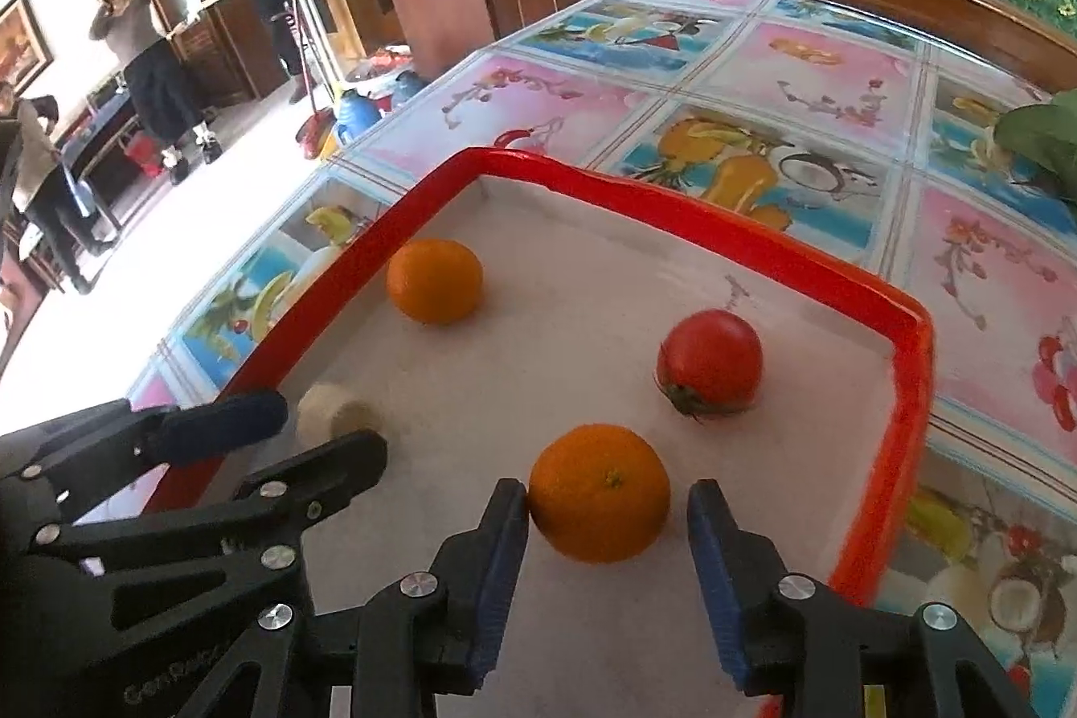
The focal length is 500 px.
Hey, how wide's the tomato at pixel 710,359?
Around 2.9 centimeters.
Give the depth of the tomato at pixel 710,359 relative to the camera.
Around 13.1 centimeters.
